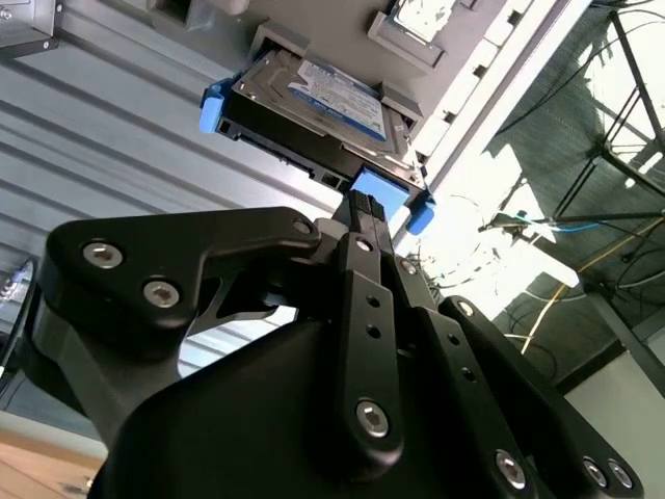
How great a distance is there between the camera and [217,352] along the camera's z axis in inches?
19.63

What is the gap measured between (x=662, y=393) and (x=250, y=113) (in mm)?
1256

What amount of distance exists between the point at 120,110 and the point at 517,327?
1.550 meters

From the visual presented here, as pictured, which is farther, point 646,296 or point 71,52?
point 646,296

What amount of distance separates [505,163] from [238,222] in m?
1.266

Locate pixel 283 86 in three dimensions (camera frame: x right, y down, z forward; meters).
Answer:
(-0.024, -0.081, 0.207)

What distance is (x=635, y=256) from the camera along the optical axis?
133.8 cm

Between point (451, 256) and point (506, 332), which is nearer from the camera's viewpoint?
point (451, 256)

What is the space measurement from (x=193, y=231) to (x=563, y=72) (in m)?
1.262

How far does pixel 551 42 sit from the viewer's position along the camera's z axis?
0.982 ft

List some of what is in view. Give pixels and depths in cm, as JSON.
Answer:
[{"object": "grey holder", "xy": [333, 26], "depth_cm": 29.2}, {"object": "disk", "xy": [311, 96], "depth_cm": 22.0}]

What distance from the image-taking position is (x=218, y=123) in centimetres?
18.6

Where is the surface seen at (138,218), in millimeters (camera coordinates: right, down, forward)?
(-41, -6, 86)

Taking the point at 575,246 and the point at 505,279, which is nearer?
the point at 575,246

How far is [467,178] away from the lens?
125.2 centimetres

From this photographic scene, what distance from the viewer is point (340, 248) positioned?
0.393ft

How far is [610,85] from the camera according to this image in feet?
3.568

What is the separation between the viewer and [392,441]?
62mm
